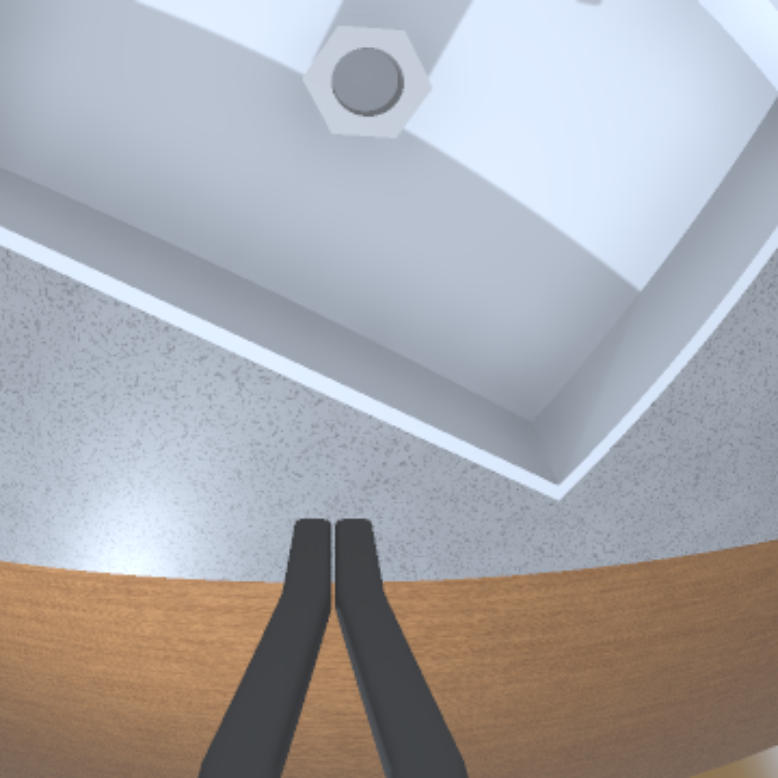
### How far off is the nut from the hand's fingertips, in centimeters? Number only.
11.5

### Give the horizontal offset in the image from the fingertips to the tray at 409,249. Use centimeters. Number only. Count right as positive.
2.6

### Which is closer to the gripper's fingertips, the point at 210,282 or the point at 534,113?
point at 210,282

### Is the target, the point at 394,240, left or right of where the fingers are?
right

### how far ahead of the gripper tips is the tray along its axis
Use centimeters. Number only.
8.4

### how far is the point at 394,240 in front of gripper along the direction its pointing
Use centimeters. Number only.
8.5

